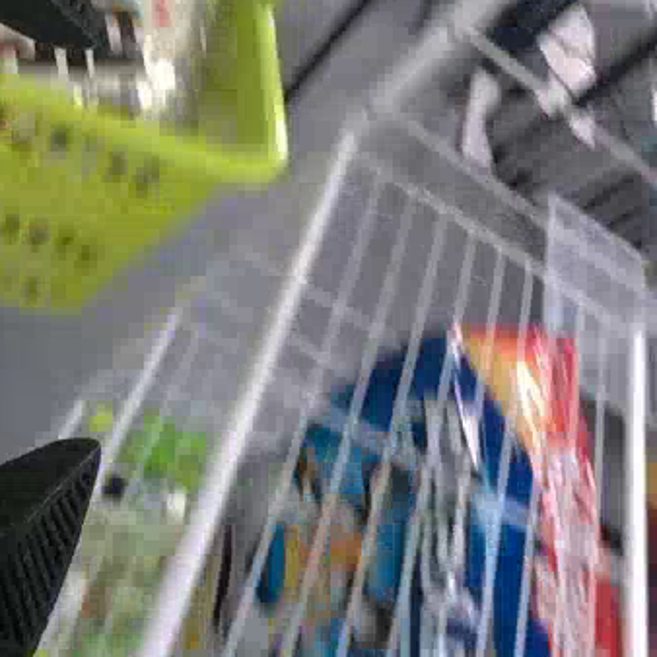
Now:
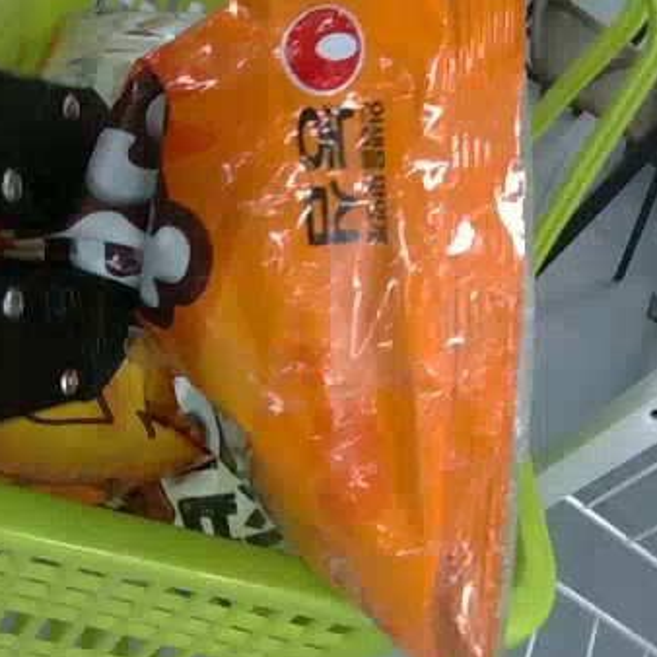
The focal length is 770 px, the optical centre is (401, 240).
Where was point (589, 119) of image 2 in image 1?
out of view
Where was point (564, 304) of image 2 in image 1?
[361, 78]
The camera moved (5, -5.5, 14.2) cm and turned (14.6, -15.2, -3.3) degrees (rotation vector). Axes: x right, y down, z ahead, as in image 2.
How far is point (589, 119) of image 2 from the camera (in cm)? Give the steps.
Match in image 1: out of view, so can't triangulate
Depth by eye: about 245.6 cm
